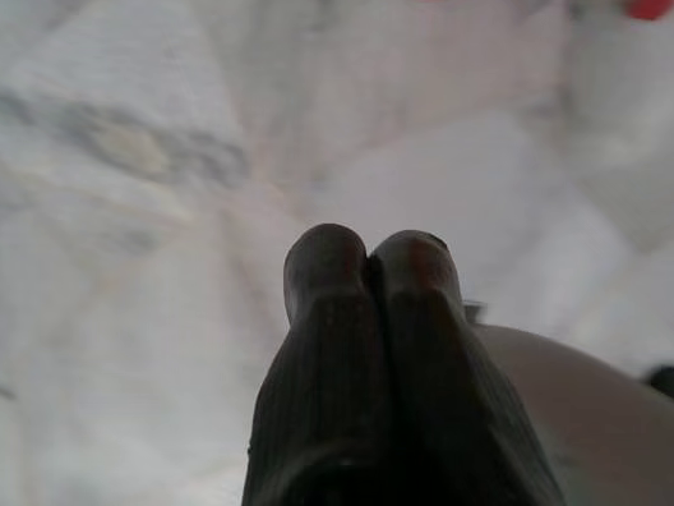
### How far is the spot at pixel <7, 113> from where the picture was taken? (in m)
about 0.701m

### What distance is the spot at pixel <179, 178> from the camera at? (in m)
about 0.655m

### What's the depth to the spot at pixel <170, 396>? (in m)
about 0.647m

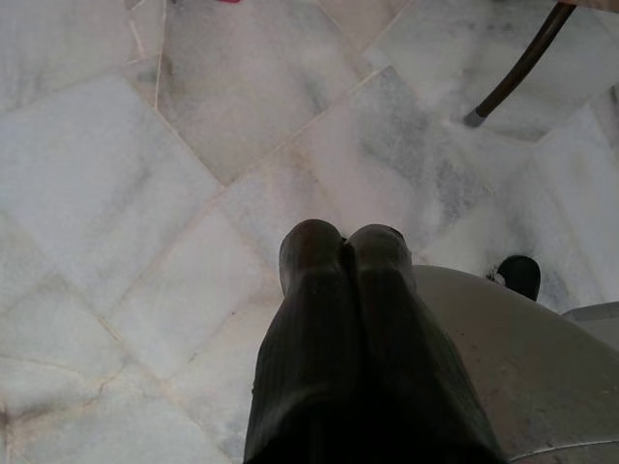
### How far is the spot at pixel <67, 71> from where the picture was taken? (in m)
about 0.633m

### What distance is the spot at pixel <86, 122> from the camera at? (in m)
about 0.633m

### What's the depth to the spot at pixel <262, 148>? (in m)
about 0.635m

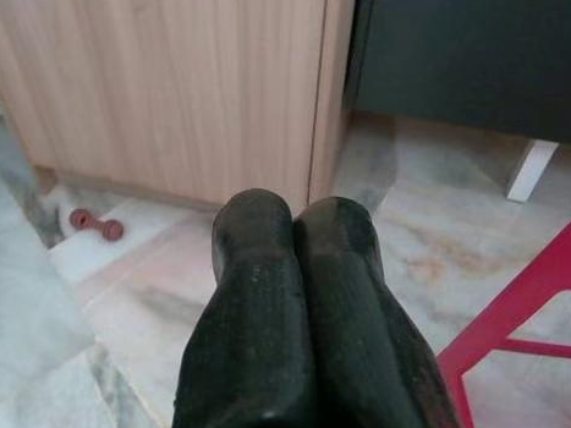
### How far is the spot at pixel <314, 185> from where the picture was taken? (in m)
about 0.799m

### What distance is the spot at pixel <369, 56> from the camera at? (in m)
about 0.797m

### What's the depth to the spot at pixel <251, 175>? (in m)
about 0.817m

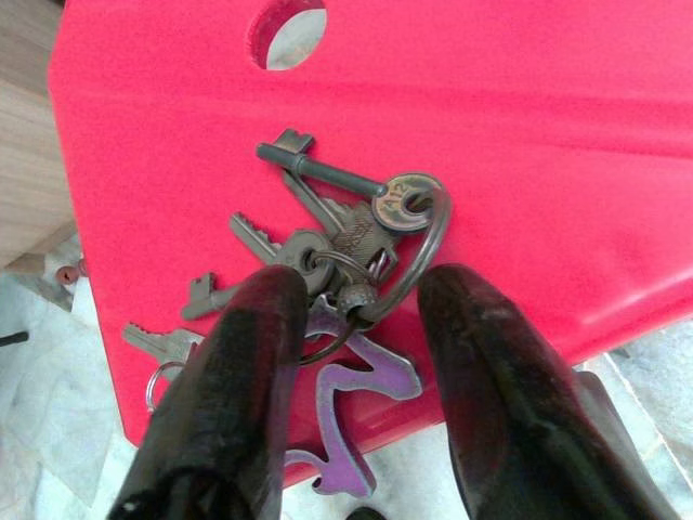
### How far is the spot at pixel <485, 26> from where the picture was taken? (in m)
about 0.112m

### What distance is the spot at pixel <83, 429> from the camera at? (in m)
about 0.865m

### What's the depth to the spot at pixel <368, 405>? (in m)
about 0.116m

